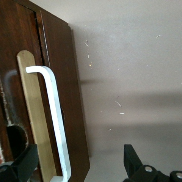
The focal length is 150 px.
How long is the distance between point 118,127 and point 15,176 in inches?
9.92

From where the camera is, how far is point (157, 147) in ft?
1.01

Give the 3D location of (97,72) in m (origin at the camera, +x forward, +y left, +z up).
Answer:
(0.316, -0.013, 0.038)

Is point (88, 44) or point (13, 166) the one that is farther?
point (88, 44)

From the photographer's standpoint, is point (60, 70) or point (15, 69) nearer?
point (15, 69)

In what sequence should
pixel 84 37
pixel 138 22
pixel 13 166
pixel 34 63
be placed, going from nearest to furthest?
pixel 13 166 < pixel 34 63 < pixel 138 22 < pixel 84 37

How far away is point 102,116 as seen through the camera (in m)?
0.33

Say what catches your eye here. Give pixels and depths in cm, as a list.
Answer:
- pale strip [36, 121]: 18.9 cm
- handle [56, 118]: 18.1 cm

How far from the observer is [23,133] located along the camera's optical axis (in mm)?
171

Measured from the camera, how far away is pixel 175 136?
29.2cm

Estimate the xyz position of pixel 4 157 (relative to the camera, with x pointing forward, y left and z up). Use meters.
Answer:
(0.146, 0.087, -0.068)

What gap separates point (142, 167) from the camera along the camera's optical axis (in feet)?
0.35

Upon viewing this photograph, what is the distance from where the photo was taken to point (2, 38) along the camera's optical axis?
0.15m

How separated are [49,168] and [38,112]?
0.265 ft

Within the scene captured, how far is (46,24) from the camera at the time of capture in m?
0.22

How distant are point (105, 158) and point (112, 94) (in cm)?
15.6

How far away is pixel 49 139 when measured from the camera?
0.21 m

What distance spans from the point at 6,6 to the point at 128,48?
8.25 inches
